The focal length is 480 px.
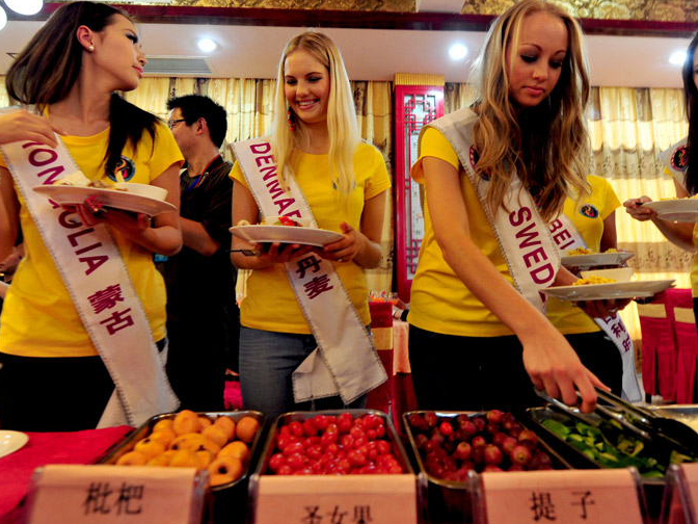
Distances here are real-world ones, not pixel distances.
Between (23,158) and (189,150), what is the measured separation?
1.25m

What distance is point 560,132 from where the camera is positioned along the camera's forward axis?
4.66 ft

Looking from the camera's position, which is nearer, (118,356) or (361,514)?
(361,514)

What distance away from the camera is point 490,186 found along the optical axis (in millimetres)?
1348

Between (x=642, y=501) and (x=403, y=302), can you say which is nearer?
(x=642, y=501)

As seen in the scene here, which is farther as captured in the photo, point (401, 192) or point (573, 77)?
point (401, 192)

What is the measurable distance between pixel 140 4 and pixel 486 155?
512cm

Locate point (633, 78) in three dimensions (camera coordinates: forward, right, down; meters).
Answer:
(5.83, 3.62, -2.34)

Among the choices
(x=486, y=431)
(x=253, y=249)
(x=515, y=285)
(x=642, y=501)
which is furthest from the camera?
(x=253, y=249)

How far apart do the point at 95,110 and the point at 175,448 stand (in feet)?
3.81

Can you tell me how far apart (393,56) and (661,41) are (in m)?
2.88

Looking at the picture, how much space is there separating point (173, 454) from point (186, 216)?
1708 millimetres

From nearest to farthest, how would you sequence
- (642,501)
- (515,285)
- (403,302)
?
(642,501)
(515,285)
(403,302)

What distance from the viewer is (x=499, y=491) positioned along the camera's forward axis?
1.82 feet

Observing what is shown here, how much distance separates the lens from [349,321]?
1720 mm

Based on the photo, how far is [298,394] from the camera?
5.19ft

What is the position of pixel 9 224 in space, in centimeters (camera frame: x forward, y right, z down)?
(152, -97, -11)

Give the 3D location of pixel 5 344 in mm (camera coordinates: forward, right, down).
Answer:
(1386, -904, 222)

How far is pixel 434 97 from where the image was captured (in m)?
5.74

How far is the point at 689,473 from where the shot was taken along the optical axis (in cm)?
55

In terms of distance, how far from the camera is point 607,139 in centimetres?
609

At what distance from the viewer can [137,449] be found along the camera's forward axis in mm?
858

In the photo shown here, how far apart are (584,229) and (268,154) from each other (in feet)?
4.21
